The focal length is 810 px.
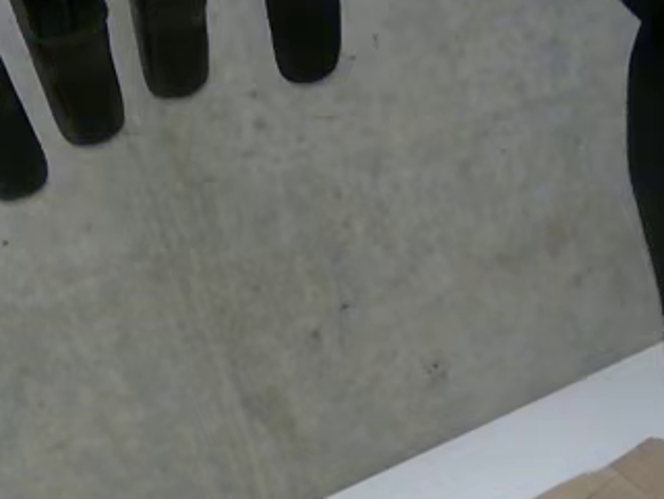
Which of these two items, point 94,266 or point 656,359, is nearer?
point 94,266

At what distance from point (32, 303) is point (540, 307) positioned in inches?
20.33

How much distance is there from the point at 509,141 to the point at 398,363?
26.2 cm

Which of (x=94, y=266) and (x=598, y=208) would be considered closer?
(x=94, y=266)

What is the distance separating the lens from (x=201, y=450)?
2.374ft

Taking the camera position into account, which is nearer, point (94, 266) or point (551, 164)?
point (94, 266)

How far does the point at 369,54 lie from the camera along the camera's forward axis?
81.2 centimetres

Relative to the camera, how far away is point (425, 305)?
821 millimetres

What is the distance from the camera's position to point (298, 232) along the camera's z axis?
773 mm

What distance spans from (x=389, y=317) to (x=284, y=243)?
131mm

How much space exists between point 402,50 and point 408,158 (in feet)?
0.342

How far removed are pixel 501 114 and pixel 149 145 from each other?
367 mm

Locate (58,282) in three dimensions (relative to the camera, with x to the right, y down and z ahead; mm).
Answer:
(-231, 29, 686)

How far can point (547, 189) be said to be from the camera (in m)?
0.886

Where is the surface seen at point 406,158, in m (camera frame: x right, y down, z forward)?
(0.073, -0.088, 0.822)

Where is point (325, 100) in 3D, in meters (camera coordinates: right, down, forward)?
(-0.006, -0.139, 0.792)

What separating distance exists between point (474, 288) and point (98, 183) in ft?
1.269

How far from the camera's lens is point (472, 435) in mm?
815

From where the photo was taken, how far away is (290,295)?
0.766 m

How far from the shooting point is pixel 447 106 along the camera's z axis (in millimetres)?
843

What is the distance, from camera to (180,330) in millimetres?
724
